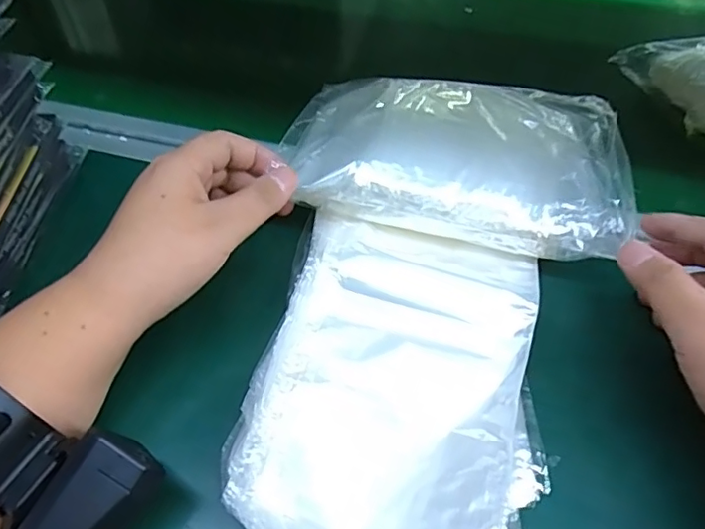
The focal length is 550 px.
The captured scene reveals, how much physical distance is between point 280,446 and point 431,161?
0.17 meters

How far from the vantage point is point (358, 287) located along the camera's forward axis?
29.5 centimetres

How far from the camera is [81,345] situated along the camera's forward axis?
0.23 metres

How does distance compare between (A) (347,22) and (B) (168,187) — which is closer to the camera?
(B) (168,187)

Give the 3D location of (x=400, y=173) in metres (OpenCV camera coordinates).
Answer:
(0.026, -0.050, 0.306)

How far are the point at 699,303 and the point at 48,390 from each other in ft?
0.90

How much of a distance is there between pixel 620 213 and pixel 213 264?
21.1cm

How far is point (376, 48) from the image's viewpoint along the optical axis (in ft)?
2.38

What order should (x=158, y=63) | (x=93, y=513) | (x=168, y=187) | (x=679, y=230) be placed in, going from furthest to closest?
(x=158, y=63) > (x=679, y=230) > (x=168, y=187) > (x=93, y=513)

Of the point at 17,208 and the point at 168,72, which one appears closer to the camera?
the point at 17,208

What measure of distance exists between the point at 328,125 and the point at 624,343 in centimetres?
20.7

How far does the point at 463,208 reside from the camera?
0.997 ft

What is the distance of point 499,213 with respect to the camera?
302mm

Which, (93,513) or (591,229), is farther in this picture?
(591,229)

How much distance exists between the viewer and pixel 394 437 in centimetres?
25.3

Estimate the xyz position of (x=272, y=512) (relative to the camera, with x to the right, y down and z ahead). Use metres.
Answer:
(-0.032, 0.099, 0.220)

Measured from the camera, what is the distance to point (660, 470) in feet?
0.83

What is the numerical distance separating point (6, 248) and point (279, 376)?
7.16 inches

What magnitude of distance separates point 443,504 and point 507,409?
0.177 ft

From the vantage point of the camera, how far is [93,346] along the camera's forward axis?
0.767ft

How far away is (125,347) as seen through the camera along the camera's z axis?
0.25m

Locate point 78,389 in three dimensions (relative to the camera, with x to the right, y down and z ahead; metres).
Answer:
(-0.118, 0.054, 0.231)

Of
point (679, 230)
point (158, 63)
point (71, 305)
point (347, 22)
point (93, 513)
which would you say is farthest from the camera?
point (158, 63)
